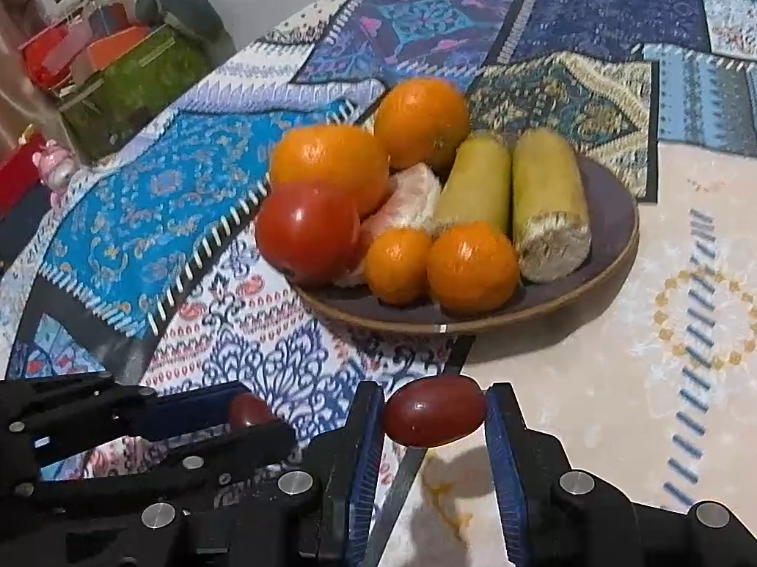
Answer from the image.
<question>Estimate the red tomato seen at (306,224)'s real width, not how big it looks in the image. (in meters) Number only.</question>
<answer>0.046</answer>
<question>Tell me how far into the scene the patchwork cloth seen at (755,363) sits, measured from the camera. (in meters) Number only.</question>
<answer>0.157</answer>
<question>Distance, the patchwork cloth seen at (755,363) to the plate seen at (612,204)? (in meters) Number only.</question>
<answer>0.109</answer>
